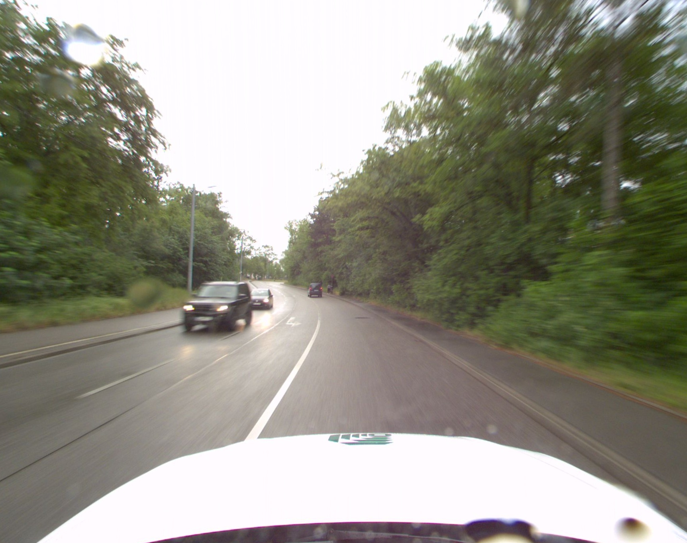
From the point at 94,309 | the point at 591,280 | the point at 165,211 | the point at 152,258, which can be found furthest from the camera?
the point at 165,211

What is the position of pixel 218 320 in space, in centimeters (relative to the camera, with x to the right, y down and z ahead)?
(-471, 185, 1481)

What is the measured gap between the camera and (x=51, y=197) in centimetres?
2112

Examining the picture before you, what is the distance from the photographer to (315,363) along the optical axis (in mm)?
8019

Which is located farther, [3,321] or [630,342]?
[3,321]

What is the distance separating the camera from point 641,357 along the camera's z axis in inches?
238

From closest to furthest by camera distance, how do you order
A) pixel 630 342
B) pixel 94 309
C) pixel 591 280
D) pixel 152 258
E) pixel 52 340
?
pixel 630 342
pixel 591 280
pixel 52 340
pixel 94 309
pixel 152 258

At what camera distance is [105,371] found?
750 cm

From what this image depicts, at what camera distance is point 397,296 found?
22312mm

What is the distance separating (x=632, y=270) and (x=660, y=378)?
2.90m

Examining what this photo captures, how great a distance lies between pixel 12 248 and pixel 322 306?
69.9ft

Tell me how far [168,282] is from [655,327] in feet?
110

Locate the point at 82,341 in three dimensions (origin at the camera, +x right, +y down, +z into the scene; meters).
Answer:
(-7.21, 1.94, 10.86)

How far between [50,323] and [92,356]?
583 cm

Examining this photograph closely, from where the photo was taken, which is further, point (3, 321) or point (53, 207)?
point (53, 207)

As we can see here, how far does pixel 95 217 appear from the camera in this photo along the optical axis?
2384cm

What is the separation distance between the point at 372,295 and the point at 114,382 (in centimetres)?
2717

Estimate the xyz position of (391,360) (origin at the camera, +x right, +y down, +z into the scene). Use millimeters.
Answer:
(1030, 1900, 8205)

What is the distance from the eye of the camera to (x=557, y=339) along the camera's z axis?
25.5ft

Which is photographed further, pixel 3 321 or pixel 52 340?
pixel 3 321

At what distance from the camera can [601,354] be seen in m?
6.40

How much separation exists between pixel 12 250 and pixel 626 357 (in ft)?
56.3

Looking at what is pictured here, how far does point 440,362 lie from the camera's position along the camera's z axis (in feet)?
26.1
